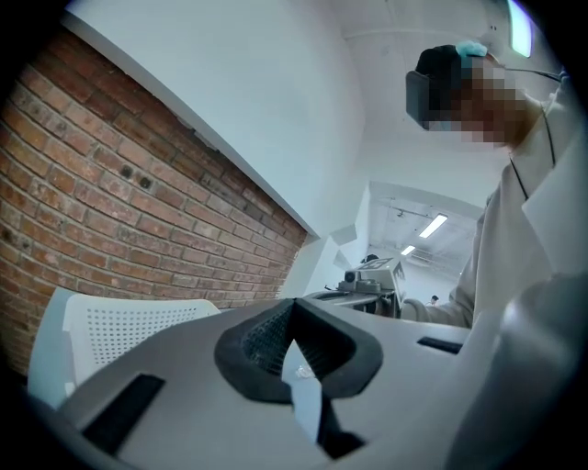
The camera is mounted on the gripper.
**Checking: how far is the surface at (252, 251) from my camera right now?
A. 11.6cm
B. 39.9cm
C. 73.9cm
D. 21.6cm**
C

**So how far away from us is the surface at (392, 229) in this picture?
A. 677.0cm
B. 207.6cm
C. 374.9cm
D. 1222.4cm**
C

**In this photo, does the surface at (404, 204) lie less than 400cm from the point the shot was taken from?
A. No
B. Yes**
B

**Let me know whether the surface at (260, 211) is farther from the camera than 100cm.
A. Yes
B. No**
B

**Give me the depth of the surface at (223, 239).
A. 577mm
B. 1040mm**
A

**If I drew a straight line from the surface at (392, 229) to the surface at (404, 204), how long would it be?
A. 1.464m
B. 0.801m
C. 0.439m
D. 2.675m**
A

